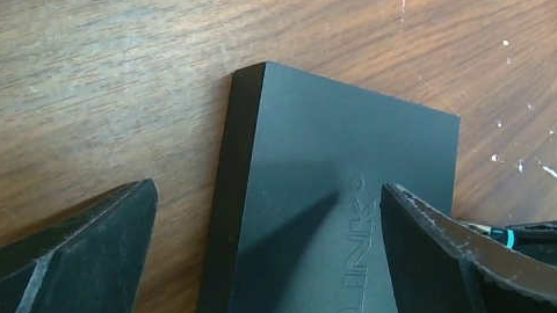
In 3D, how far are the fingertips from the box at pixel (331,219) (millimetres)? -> Looks like 28 mm.
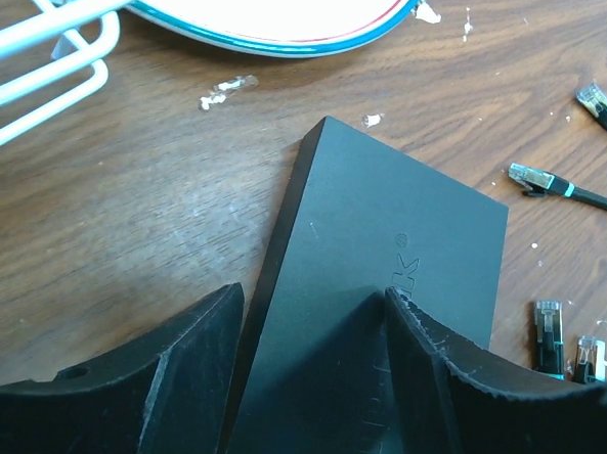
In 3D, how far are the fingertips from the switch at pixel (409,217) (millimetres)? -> Looks like 51 mm.
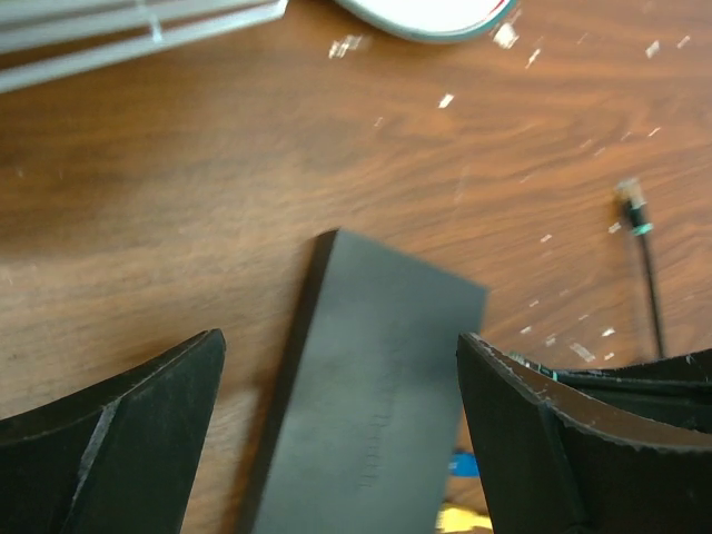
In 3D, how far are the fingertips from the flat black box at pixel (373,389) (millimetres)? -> Looks like 71 mm.
